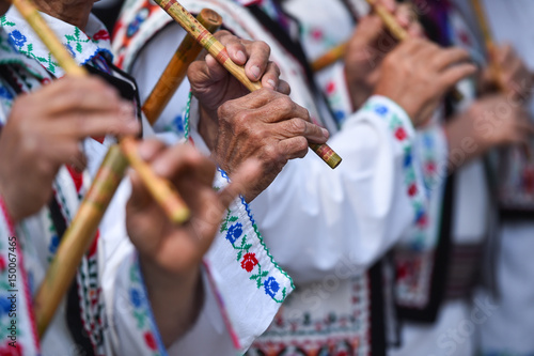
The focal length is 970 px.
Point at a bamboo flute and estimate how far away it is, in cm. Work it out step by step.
Location: (178, 67)
Edges: (146, 118), (214, 11)
Size in pixels = sqrt((214 - 146)^2 + (118 - 11)^2) = 127 px
Real size ≈ 13.0 cm
Distance from the camera = focal length * real size / size in pixels = 970 * 13.0 / 127 = 99.3 cm
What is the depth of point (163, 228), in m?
0.731
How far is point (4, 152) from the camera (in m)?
0.724
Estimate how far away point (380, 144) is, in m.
1.197
